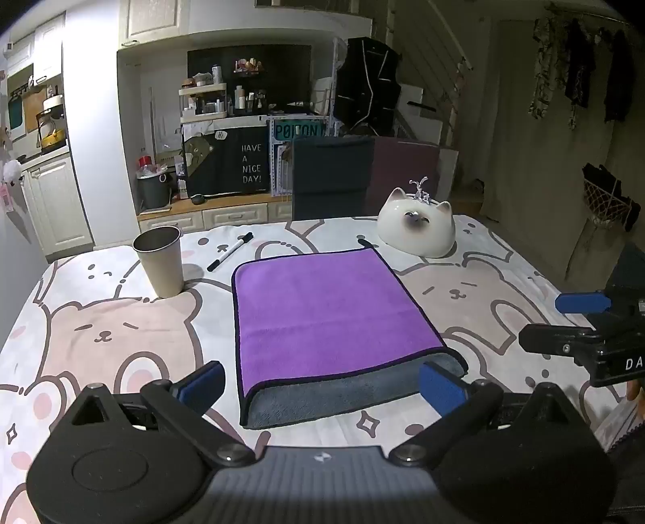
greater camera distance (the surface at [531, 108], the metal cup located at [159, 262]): The surface at [531, 108]
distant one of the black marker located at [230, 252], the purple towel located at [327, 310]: The black marker
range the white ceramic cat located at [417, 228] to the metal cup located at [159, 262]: 49 cm
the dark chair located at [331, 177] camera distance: 126 cm
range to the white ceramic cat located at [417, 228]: 59 cm
